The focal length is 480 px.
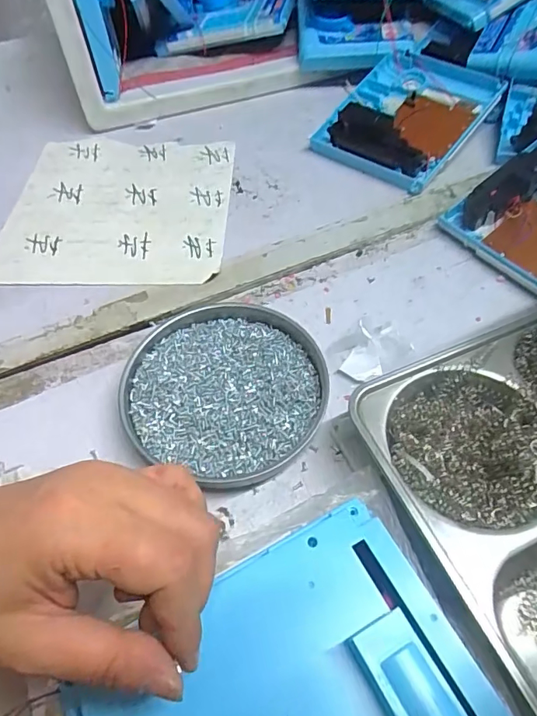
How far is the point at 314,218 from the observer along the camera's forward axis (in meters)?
0.442

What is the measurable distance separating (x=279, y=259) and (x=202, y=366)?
129mm

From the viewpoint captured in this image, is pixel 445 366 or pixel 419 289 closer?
pixel 445 366

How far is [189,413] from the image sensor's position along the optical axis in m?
0.331

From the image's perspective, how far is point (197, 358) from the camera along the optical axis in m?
0.353

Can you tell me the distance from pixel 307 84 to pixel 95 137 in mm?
260

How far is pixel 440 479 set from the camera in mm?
272

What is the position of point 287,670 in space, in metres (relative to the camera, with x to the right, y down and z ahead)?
(0.008, 0.130, 0.203)

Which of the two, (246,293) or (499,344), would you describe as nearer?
(499,344)

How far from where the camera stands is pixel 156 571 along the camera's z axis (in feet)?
0.543

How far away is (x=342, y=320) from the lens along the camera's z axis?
385 millimetres

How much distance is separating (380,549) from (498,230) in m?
0.309

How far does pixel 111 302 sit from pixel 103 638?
0.272 metres

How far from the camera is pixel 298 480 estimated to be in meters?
0.310

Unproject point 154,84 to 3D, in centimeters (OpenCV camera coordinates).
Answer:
(-13.2, -31.6, 55.5)

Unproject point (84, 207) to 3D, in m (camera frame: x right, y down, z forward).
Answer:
(-0.178, -0.146, 0.467)

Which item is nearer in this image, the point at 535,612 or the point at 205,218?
the point at 535,612

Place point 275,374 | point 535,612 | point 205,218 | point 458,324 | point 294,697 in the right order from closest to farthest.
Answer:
point 294,697, point 535,612, point 275,374, point 458,324, point 205,218

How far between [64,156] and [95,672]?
0.504 meters

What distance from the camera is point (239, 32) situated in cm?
56.7

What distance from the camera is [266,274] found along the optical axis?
16.15 inches

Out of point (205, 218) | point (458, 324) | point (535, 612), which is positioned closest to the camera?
point (535, 612)

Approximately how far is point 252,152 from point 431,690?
484mm
